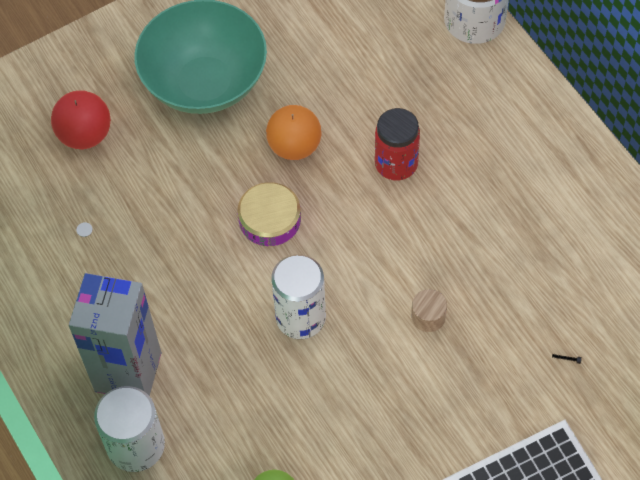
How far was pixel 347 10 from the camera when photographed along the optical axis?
2.26m

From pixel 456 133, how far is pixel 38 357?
654 millimetres

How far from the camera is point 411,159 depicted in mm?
2073

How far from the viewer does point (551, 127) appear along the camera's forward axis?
2.15m

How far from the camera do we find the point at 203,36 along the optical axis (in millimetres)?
2217

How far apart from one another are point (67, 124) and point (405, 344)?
0.55 m

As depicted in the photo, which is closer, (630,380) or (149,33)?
(630,380)

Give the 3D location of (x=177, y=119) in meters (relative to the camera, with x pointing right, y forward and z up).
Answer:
(-0.202, 2.172, 0.171)

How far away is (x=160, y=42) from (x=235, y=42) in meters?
0.11

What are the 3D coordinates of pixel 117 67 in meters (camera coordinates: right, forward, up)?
(-0.293, 2.217, 0.250)

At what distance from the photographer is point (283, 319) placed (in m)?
1.96

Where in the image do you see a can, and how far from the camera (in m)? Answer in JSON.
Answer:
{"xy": [269, 214], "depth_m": 2.056}

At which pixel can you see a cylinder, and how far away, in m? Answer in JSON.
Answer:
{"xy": [428, 310], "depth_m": 1.982}

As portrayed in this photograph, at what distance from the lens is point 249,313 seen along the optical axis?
79.75 inches

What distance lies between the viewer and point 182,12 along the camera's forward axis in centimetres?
219.5

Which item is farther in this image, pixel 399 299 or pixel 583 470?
pixel 399 299

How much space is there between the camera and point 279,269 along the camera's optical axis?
191.8 cm

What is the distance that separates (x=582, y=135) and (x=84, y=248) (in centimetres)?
70.9
